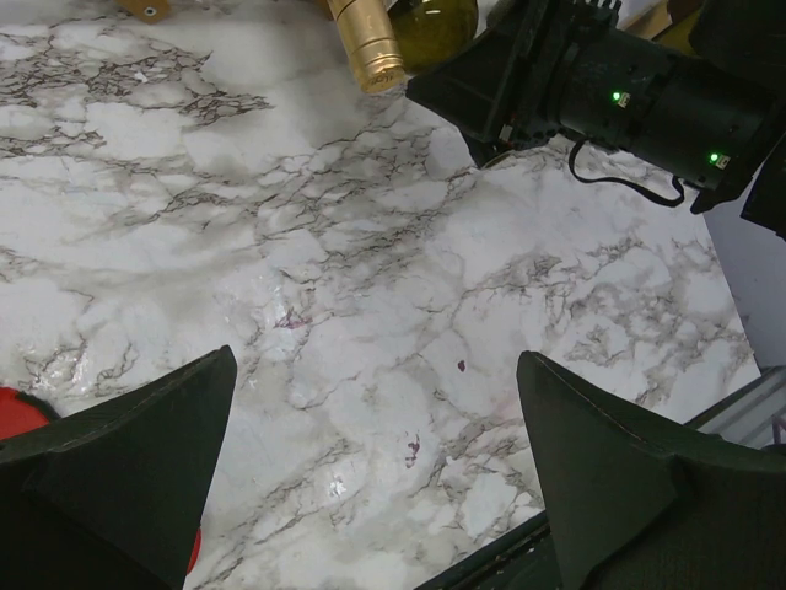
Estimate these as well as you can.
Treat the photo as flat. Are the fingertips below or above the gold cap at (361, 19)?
below

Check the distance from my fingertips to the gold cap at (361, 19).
around 7.7 in

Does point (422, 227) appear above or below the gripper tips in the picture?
above

